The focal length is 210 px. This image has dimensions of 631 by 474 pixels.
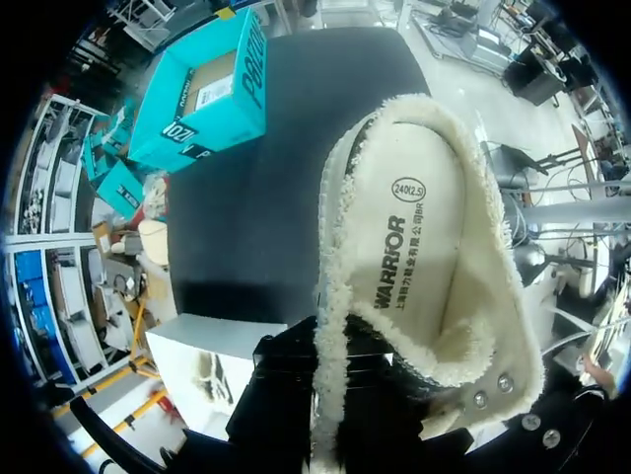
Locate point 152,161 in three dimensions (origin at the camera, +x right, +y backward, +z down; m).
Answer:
(-0.384, -0.327, -0.186)

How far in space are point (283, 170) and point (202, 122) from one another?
18.7 centimetres

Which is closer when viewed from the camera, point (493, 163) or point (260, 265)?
point (260, 265)

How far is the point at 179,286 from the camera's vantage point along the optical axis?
0.428m

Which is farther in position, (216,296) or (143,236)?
(143,236)

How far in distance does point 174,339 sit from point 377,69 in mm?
723

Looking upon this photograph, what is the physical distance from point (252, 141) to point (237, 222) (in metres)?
0.179

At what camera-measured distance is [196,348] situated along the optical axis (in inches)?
10.69

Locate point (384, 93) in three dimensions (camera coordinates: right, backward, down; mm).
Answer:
(137, -358, -331)

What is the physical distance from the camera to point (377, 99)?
0.361 metres

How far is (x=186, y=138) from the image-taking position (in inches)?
11.98

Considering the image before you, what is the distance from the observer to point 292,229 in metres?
0.390

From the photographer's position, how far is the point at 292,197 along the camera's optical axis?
1.274ft

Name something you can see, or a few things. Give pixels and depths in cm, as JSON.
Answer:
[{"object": "white shoebox", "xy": [212, 360], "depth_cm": 28.4}]

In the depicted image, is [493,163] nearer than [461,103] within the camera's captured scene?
Yes

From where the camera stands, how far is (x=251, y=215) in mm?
399

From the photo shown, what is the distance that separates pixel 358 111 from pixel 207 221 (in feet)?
1.323

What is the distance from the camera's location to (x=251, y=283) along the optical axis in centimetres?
40.4
